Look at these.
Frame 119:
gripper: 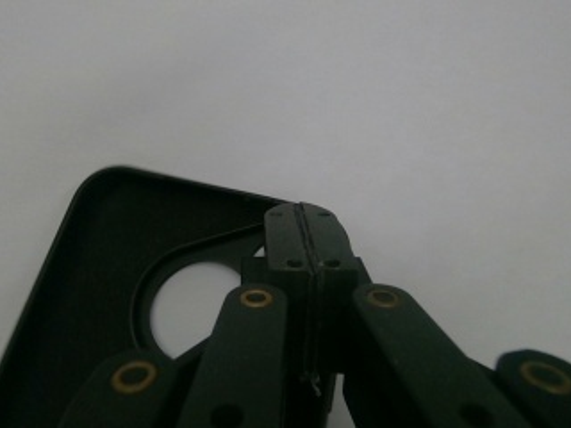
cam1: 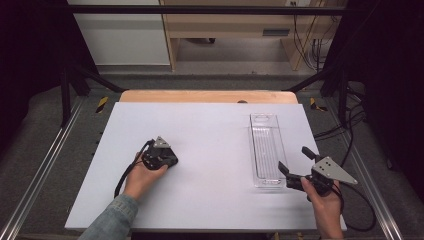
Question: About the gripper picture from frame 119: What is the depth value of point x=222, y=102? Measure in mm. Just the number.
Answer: 135

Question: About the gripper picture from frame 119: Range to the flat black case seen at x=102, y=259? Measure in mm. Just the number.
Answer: 94

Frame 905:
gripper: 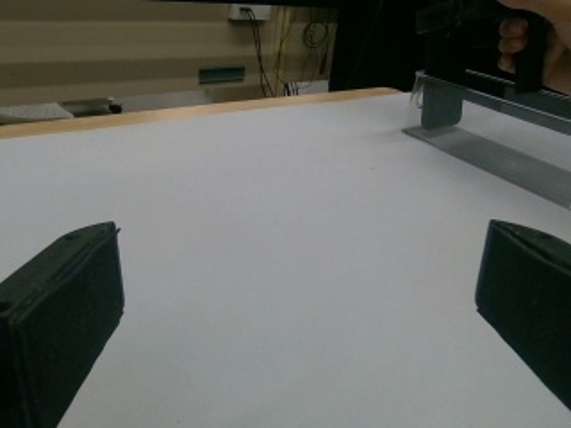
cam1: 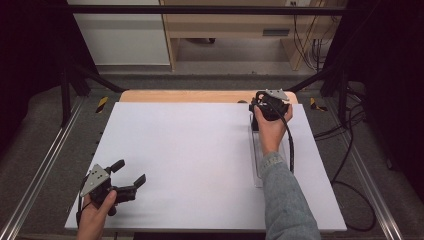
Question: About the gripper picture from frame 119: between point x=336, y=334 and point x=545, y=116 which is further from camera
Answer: point x=545, y=116

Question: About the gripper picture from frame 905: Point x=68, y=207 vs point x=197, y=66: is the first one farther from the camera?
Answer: no

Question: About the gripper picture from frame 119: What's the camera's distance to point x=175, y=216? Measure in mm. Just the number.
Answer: 100

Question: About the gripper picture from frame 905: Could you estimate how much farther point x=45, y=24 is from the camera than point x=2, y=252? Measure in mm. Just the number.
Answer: 923

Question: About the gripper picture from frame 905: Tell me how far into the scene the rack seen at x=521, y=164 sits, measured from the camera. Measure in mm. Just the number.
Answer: 399

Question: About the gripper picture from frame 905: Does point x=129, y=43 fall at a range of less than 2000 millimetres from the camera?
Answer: yes

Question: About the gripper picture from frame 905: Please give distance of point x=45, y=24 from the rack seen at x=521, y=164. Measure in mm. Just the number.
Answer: 1351

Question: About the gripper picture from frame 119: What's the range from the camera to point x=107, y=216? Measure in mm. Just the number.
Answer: 99

